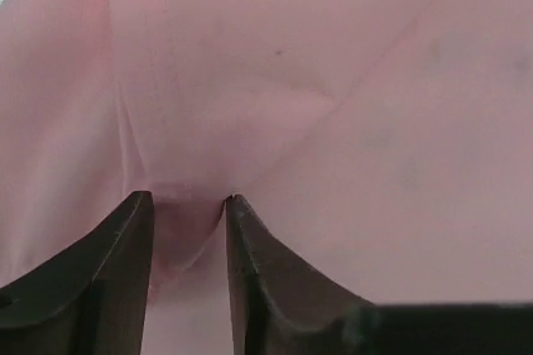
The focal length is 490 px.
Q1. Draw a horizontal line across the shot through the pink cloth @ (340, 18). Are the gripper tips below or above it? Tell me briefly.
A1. In the shot, the gripper tips are below the pink cloth @ (340, 18).

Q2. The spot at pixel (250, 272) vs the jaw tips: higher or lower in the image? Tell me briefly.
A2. The spot at pixel (250, 272) is lower in the image.

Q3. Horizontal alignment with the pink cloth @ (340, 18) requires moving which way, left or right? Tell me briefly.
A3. Measured against the claw, the pink cloth lies right.

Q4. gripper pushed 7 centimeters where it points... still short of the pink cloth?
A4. No.

